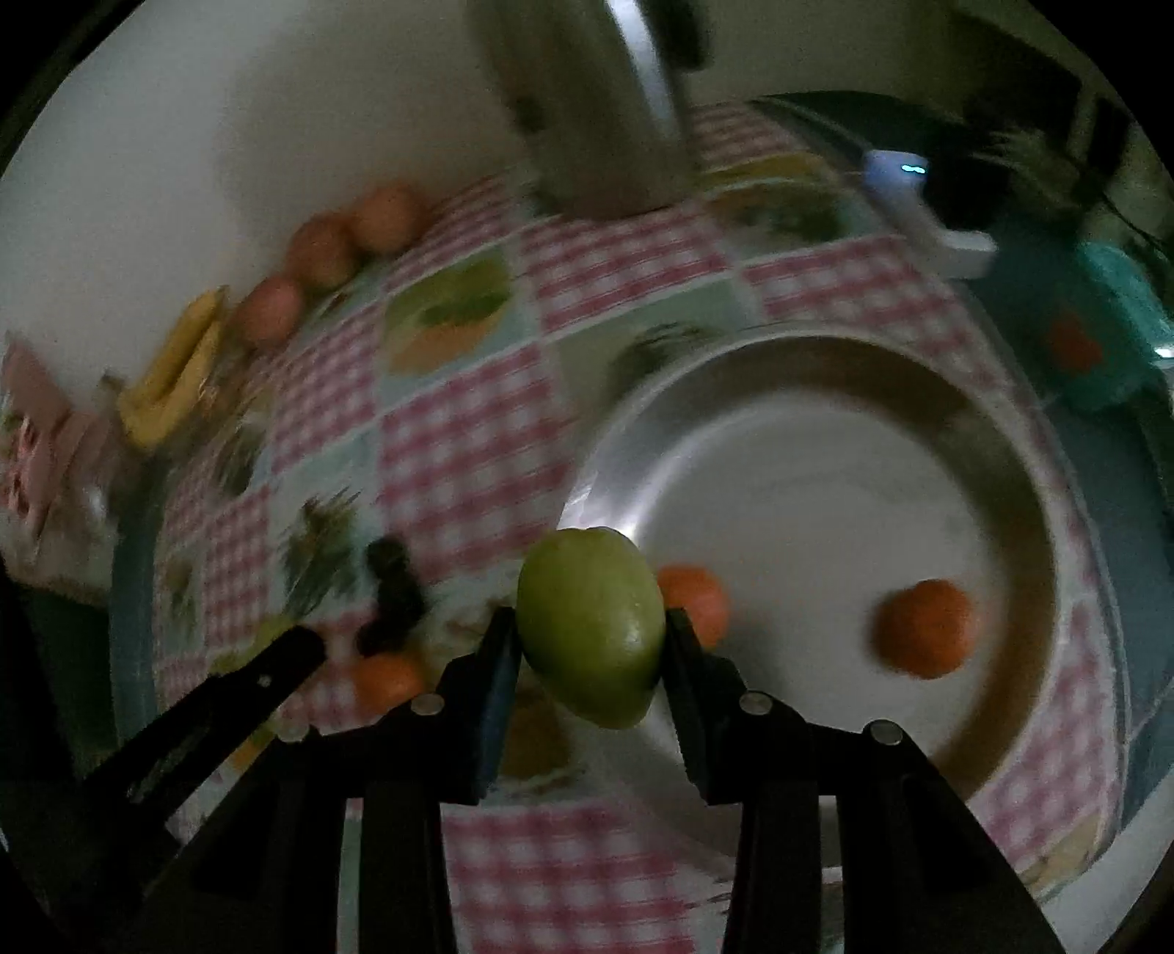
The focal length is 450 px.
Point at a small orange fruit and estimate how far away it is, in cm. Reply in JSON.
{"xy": [389, 679], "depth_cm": 18.8}
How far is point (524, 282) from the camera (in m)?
0.28
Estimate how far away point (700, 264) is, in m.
0.24
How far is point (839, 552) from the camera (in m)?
0.17
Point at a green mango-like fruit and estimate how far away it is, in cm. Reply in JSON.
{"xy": [591, 635], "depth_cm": 9.8}
